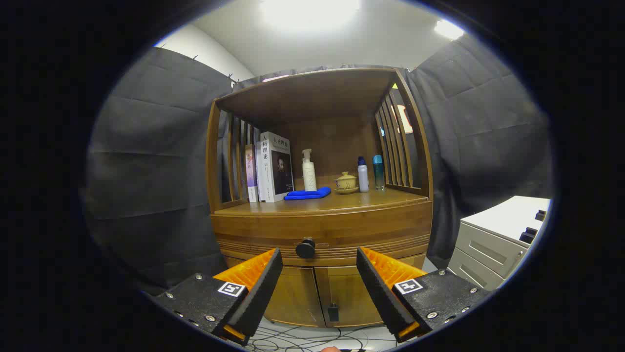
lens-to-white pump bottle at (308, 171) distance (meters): 0.56
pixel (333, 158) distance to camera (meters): 0.65
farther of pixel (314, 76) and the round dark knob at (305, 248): pixel (314, 76)
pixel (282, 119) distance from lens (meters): 0.60
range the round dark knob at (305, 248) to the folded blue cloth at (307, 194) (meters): 0.27
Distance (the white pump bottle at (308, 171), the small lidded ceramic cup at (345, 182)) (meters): 0.14
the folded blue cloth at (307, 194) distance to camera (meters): 0.52
